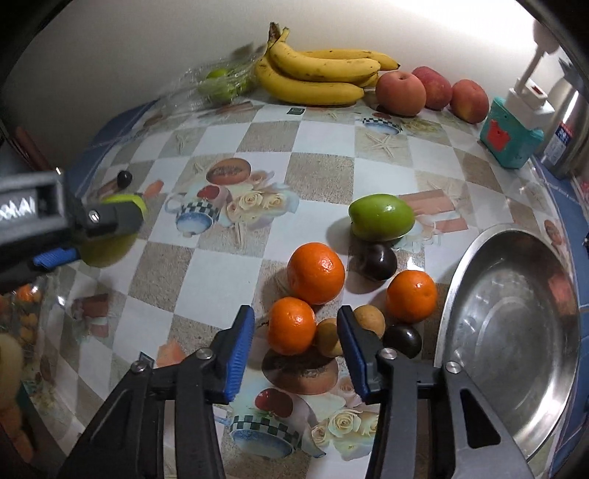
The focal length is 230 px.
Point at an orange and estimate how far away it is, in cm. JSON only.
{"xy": [316, 272], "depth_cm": 13.4}
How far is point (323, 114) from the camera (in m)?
0.255
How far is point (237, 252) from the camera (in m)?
0.186
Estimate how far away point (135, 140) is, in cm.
30.5
